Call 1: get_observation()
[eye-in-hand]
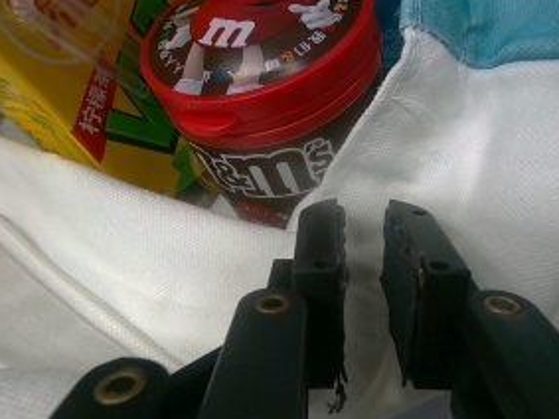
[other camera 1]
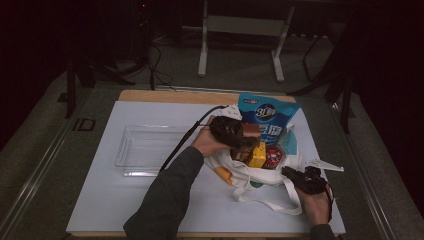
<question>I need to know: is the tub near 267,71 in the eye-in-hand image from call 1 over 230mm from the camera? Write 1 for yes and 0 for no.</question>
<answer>0</answer>
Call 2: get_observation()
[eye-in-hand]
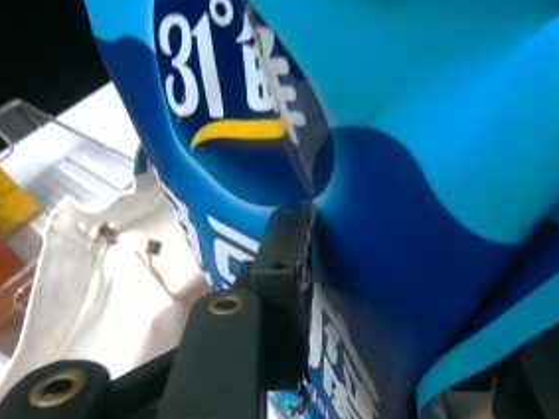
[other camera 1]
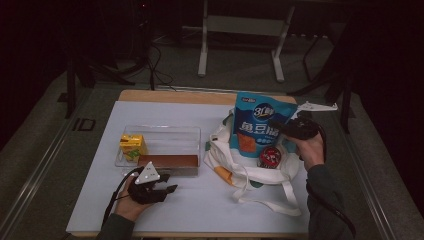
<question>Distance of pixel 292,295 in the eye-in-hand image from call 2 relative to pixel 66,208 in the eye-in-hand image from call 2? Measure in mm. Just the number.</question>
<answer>209</answer>
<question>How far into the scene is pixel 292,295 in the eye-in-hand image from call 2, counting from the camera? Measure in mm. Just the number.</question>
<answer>73</answer>
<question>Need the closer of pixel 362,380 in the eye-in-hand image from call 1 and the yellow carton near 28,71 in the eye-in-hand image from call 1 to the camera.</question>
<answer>pixel 362,380 in the eye-in-hand image from call 1</answer>
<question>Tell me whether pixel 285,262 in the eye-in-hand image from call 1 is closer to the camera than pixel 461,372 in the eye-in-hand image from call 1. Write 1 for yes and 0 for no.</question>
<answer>0</answer>
